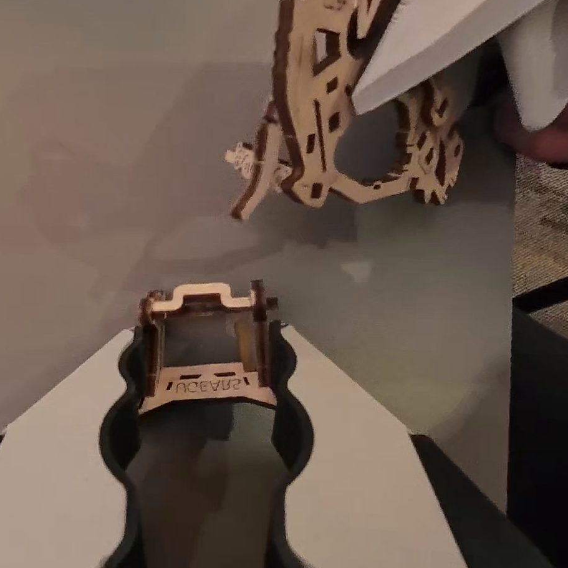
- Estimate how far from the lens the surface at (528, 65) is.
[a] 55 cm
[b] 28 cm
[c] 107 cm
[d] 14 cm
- d
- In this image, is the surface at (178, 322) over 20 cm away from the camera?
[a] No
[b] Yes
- a
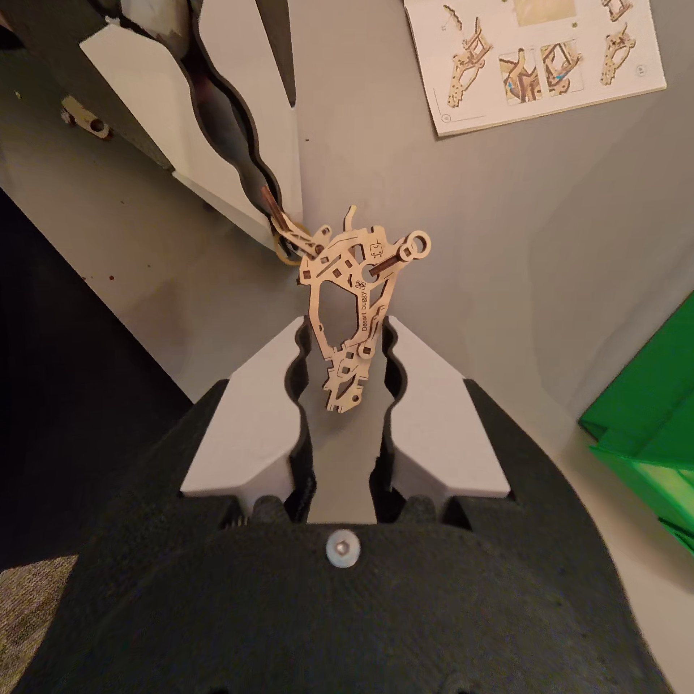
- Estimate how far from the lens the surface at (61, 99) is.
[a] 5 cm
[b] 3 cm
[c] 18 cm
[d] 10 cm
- c
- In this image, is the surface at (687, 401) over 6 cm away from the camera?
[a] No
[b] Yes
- b
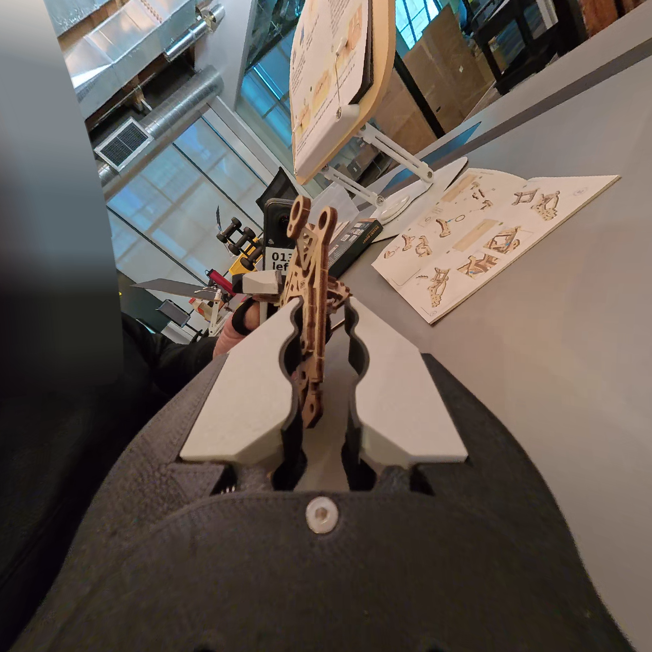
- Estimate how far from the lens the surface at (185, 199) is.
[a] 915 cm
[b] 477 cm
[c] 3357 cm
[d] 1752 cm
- b
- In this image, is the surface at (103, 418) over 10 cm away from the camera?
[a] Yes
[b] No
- a
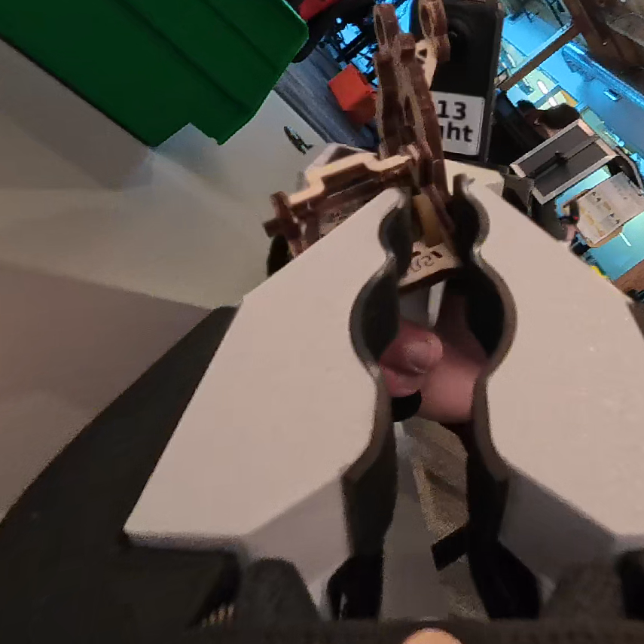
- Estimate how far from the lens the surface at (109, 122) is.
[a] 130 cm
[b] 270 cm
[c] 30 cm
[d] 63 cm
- c
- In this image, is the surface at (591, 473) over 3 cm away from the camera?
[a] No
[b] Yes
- b
